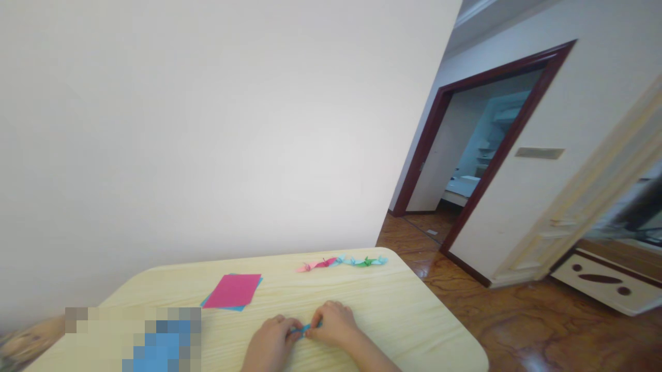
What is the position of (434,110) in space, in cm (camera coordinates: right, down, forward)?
(111.4, -114.5, 183.2)

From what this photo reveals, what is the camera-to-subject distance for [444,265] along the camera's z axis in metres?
1.411

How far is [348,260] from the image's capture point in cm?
54.6

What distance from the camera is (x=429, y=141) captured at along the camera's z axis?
2033 millimetres

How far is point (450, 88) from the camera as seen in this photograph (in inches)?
67.44

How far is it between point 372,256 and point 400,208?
80.09 inches

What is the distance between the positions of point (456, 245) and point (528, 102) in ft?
5.035

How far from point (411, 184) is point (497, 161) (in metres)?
1.011

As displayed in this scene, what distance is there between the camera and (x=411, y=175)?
218.1cm

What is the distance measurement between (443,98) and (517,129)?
0.941 m

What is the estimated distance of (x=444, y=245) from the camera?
163.9 centimetres

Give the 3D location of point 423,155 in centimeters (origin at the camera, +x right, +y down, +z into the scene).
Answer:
(112.0, -54.9, 207.8)

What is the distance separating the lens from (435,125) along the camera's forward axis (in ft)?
6.408

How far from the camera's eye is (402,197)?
233.3cm

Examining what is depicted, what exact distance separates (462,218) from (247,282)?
5.791ft

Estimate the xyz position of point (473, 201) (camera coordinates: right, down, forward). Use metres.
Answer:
(1.202, 0.154, 1.431)

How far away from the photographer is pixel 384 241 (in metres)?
1.692
